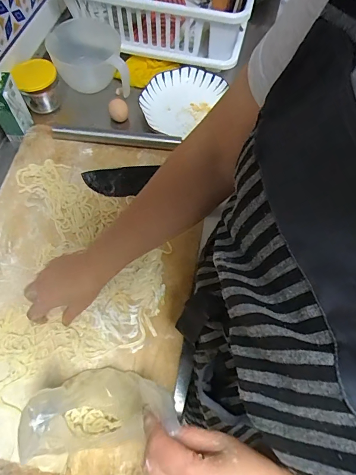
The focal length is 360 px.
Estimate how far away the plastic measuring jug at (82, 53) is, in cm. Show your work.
Edges: (46, 49), (120, 49)
Actual size ≈ 16.2 cm
Size in pixels = 120 − 46 = 74 px
Distance = focal length × actual size ÷ size in pixels = 360 × 16.2 ÷ 74 = 78.8 cm
